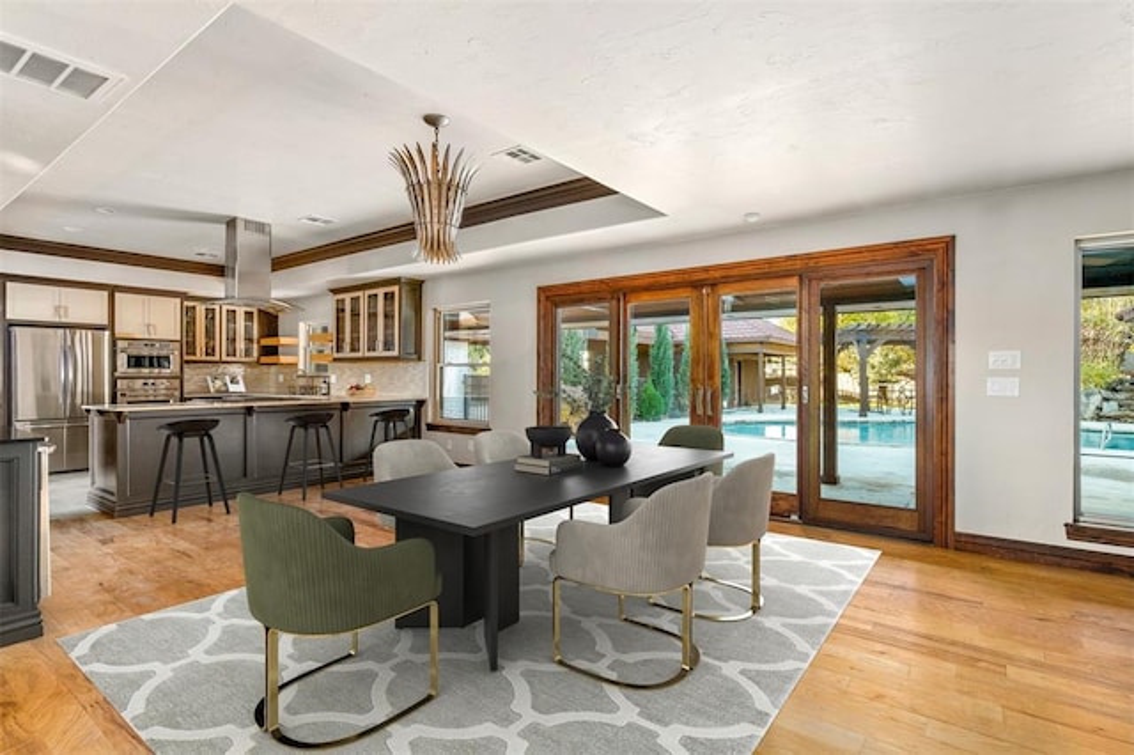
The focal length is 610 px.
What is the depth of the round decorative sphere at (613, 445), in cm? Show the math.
Endpoints: (613, 428), (613, 467)
Actual size ≈ 21.8 cm
Apparent size = 467 − 428 = 39 px
Distance = focal length × actual size ÷ apparent size = 610 × 21.8 ÷ 39 = 341.0 cm
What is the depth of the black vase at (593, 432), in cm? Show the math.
Endpoints: (606, 412), (580, 454)
Actual size ≈ 28.1 cm
Apparent size = √((606 − 580)² + (454 − 412)²) = 49 px
Distance = focal length × actual size ÷ apparent size = 610 × 28.1 ÷ 49 = 349.8 cm
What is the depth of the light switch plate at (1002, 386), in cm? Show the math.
Endpoints: (986, 386), (1020, 386)
Actual size ≈ 22.4 cm
Apparent size = 1020 − 986 = 34 px
Distance = focal length × actual size ÷ apparent size = 610 × 22.4 ÷ 34 = 401.9 cm
